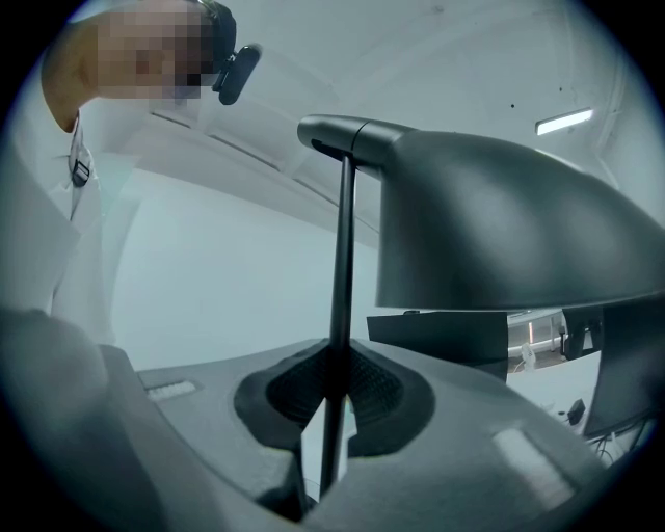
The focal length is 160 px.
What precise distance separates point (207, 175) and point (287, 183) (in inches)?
46.04

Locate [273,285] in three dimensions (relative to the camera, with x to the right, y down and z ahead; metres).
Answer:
(-0.653, 0.239, 1.595)

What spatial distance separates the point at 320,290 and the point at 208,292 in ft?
4.152

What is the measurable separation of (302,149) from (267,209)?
1.078 metres

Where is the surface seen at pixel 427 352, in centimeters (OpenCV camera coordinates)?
(40.1, 39.1, 56.9)

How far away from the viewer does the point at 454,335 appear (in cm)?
51.0

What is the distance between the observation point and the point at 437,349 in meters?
0.543

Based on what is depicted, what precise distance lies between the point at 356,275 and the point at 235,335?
6.557 feet

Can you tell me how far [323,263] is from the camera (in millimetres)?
2221

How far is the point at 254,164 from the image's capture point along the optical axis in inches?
74.96

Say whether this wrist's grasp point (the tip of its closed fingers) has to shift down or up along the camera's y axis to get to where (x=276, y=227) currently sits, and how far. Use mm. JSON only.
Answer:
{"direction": "up", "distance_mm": 506}

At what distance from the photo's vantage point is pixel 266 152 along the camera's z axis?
81.00 inches

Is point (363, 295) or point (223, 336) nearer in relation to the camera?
point (223, 336)

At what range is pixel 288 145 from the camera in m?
2.008

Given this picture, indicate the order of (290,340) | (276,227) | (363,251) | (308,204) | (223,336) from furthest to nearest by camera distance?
(363,251) > (308,204) > (276,227) > (290,340) > (223,336)

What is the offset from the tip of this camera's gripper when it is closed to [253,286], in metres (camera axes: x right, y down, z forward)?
(-0.807, 0.180, 1.334)

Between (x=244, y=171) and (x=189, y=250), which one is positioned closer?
(x=189, y=250)

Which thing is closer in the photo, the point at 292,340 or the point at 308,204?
the point at 292,340

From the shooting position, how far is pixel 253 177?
189.2cm

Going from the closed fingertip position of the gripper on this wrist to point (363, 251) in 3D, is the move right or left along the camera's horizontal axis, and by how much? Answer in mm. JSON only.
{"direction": "right", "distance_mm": 568}

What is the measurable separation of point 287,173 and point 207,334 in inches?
96.03

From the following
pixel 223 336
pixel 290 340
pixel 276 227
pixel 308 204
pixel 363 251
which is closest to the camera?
pixel 223 336

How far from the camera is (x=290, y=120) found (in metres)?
1.633

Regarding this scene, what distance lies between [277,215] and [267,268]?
77.2cm

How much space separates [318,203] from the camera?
265.7 centimetres

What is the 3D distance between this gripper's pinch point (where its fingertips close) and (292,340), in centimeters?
166.1

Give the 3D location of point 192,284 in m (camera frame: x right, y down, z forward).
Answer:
(-1.223, 0.184, 1.068)
